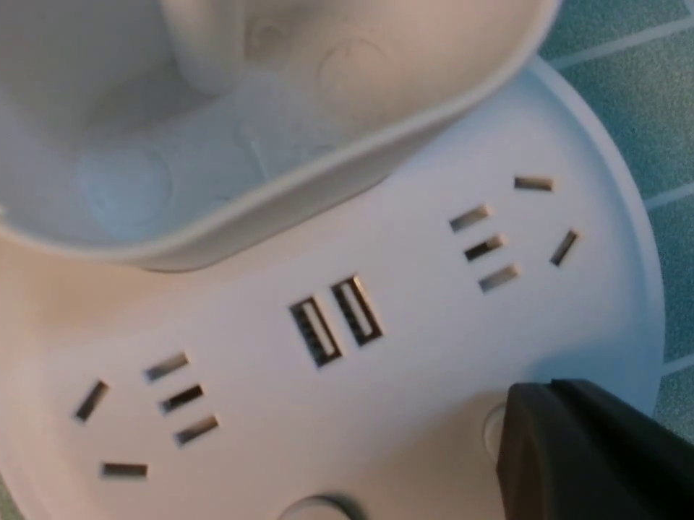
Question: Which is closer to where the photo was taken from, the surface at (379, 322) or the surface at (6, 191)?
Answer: The surface at (6, 191)

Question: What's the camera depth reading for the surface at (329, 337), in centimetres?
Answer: 11.6 cm

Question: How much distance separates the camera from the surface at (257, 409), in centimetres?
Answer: 11.4 cm

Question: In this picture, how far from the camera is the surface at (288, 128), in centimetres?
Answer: 12.1 cm

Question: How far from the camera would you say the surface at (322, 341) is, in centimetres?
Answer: 11.6 cm

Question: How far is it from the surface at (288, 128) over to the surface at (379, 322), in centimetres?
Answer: 4.0 cm

